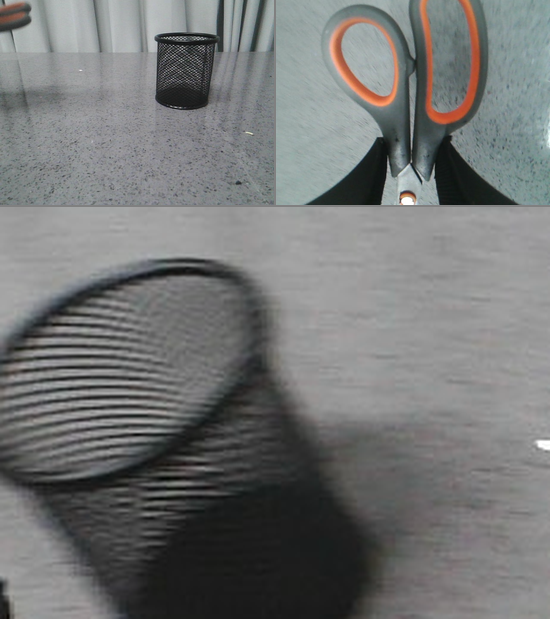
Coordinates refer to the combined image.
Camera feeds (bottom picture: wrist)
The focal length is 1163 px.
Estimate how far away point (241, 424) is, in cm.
29.2
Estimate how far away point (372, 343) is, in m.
0.439
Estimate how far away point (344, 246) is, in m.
0.498
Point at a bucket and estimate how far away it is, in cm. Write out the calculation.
Position in the image: (167, 470)
Opposite edges: (82, 562), (289, 395)
Apparent span = sqrt((289 - 82)^2 + (562 - 395)^2) = 266 px
True span ≈ 7.0 cm
Depth = focal length * true span / apparent span = 1163 * 7.0 / 266 = 30.6 cm
